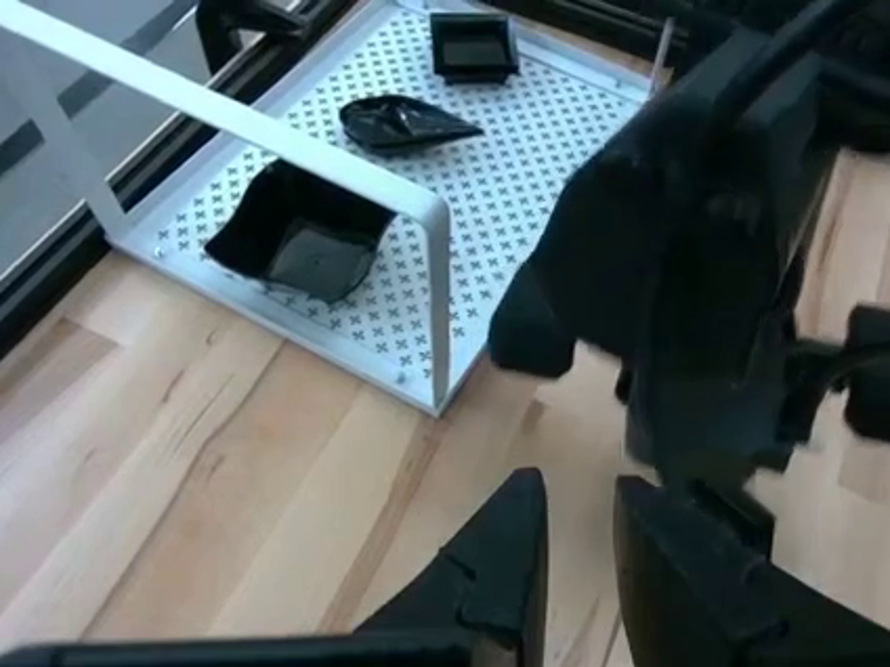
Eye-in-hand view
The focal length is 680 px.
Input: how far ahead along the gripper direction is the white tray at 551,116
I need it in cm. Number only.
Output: 43.4
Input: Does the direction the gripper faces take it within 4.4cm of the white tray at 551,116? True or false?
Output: False.
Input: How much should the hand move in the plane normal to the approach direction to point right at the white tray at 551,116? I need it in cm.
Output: right: 0.6, up: 7.0
